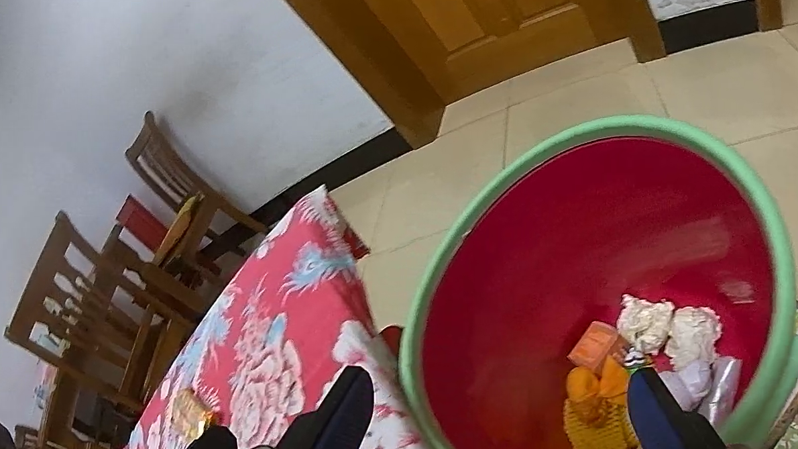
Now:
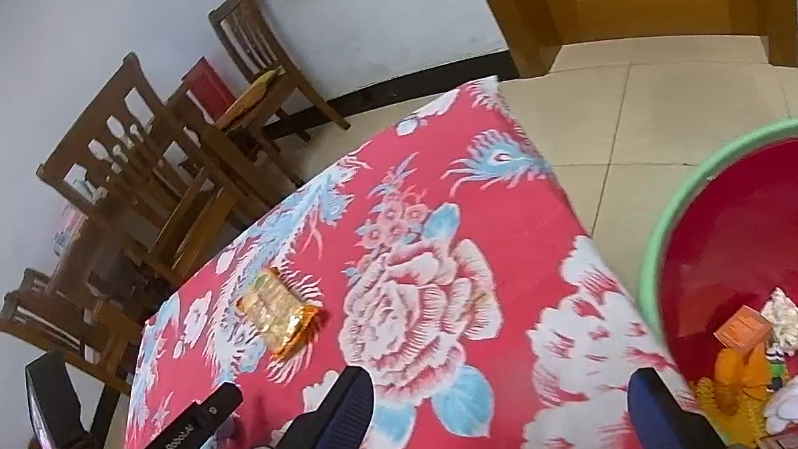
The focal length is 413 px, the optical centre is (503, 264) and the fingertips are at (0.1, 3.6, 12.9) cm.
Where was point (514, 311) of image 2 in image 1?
[309, 389]
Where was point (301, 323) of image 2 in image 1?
[205, 425]
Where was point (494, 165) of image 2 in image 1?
[306, 274]
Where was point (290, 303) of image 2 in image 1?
[198, 412]
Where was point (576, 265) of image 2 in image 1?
[341, 346]
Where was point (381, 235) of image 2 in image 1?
[247, 348]
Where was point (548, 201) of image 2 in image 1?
[331, 298]
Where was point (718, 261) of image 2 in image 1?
[549, 288]
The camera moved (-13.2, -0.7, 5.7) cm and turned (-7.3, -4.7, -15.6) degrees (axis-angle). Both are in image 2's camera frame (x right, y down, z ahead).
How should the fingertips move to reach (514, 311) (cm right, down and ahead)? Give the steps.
In image 1: (309, 389)
Lens distortion: too large to triangulate
Depth ≈ 21.4 cm
Right of the camera = (x - centre x) · depth / focal length = (514 - 503) · 21.4 / 413 = 0.6 cm
Down from the camera = (y - centre y) · depth / focal length = (311 - 264) · 21.4 / 413 = 2.4 cm
Offset = (right, down, depth) - fingertips = (0.6, 2.4, 21.4) - (0.1, 3.6, 12.9) = (0.5, -1.2, 8.5) cm
Between the fingers? no
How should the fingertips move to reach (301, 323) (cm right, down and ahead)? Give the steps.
In image 1: (205, 425)
Lens distortion: too large to triangulate
Depth ≈ 25.9 cm
Right of the camera ≈ -13.9 cm
Down from the camera ≈ 4.1 cm
Offset = (right, down, depth) - fingertips = (-13.9, 4.1, 25.9) - (0.1, 3.6, 12.9) = (-14.0, 0.5, 13.0) cm
Between the fingers? no
